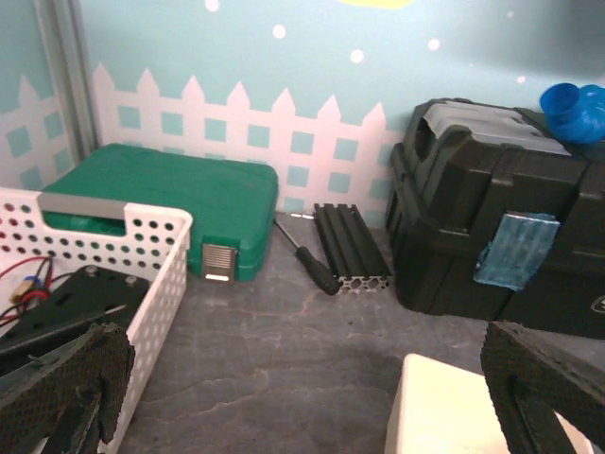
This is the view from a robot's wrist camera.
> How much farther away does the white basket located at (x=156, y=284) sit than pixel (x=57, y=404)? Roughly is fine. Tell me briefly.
20 centimeters, approximately.
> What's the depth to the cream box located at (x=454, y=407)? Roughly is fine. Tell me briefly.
Roughly 24 centimeters from the viewpoint.
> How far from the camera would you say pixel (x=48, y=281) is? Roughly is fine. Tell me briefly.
36 centimeters from the camera.
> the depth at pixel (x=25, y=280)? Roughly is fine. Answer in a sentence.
I'd estimate 36 centimeters.
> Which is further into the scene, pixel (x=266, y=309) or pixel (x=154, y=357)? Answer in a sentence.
That's pixel (x=266, y=309).
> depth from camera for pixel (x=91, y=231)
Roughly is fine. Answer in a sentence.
It's 37 centimeters away.
